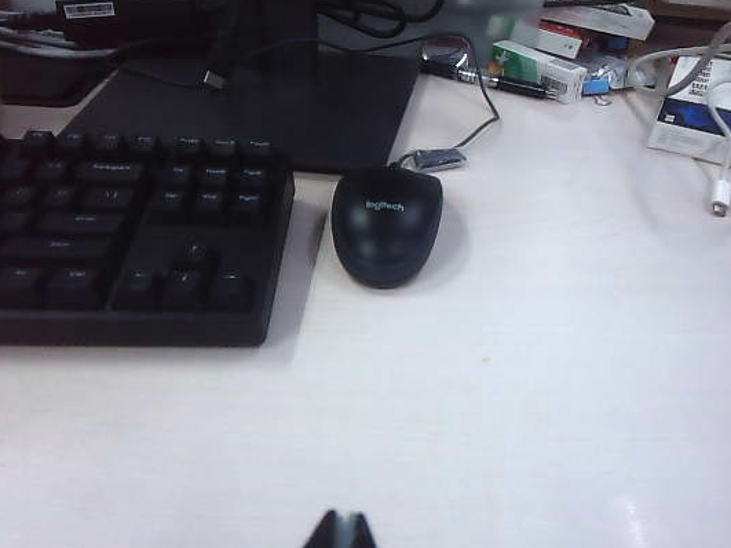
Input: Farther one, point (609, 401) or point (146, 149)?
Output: Point (146, 149).
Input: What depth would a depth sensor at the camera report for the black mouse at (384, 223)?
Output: About 0.326 metres.
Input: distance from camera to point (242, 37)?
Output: About 0.512 metres.
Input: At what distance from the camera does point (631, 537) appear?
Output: About 0.222 metres.
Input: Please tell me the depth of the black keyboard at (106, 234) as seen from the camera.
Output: About 0.305 metres.
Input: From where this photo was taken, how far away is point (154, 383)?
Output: About 0.277 metres.
